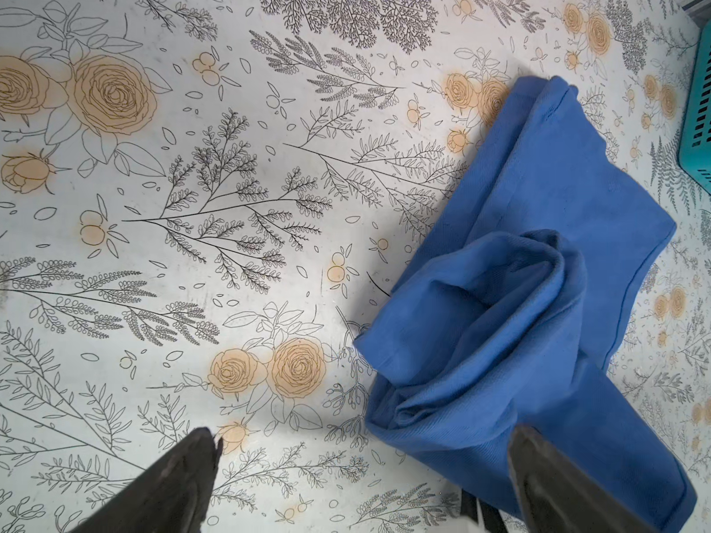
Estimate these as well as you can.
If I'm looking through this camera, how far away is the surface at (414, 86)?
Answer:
23.3 centimeters
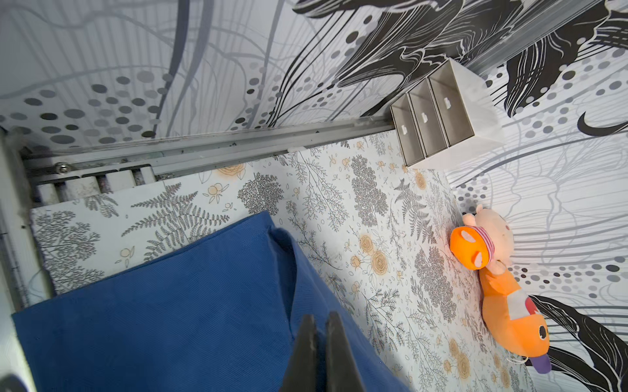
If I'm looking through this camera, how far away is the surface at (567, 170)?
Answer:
45.4 centimeters
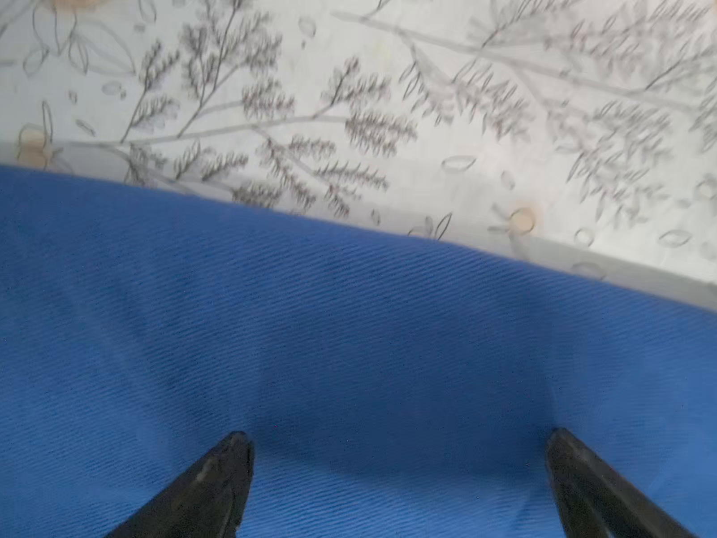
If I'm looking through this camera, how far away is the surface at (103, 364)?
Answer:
10.7 centimeters
